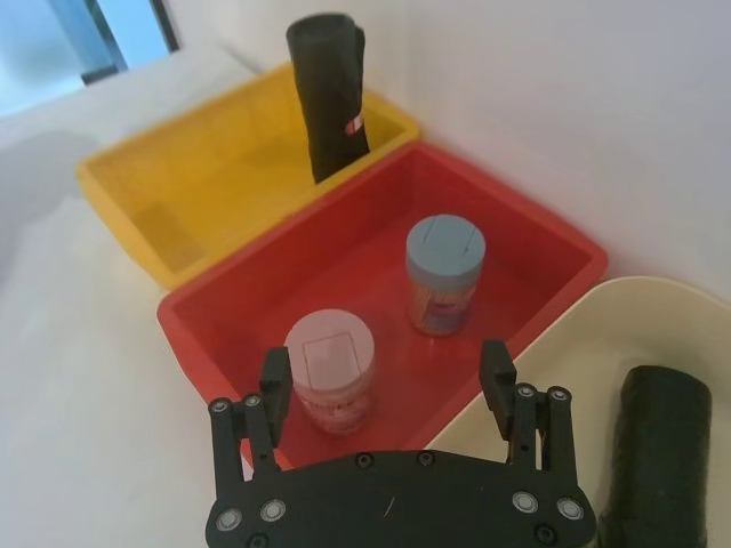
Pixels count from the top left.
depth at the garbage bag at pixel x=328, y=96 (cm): 31.2
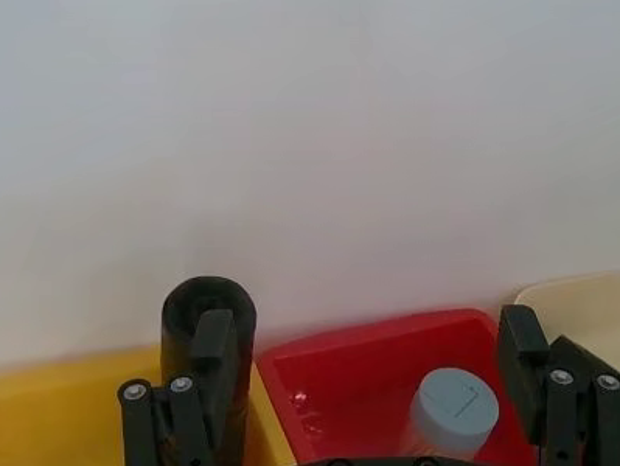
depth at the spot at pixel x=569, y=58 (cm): 36.3
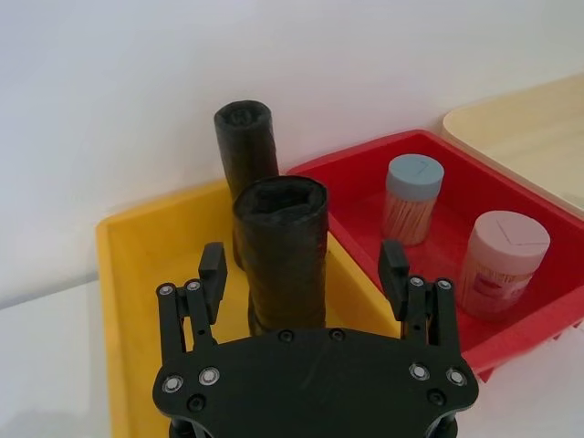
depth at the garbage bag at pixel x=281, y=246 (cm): 17.3
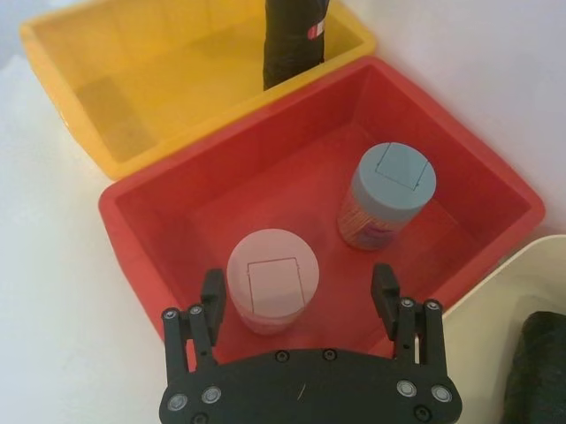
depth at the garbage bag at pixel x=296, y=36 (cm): 25.3
